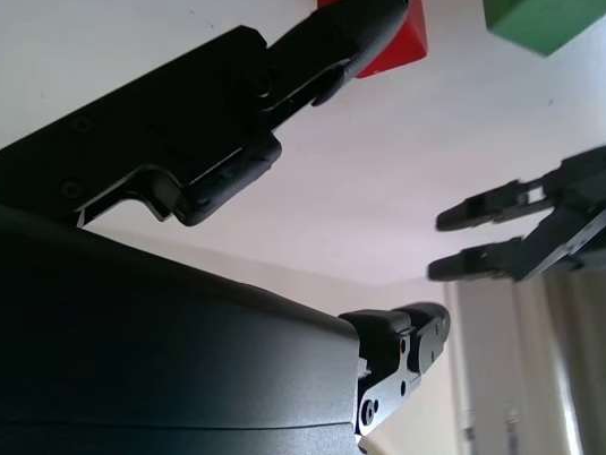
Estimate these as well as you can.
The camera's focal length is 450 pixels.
Operator: Is it more than 0.2 m from the camera to the surface at 486,96?
Robot: yes
Operator: Nearer to camera: the surface at 594,444, or the surface at 586,138?
Robot: the surface at 586,138
Operator: Is the surface at 449,194 less than 0.84 m out from the lens?
Robot: yes
Operator: Estimate depth: the surface at 286,161. (in meters)
Robot: 0.46 m
Operator: At what distance from the camera does the surface at 88,0 appear, in meters?
Robot: 0.28 m
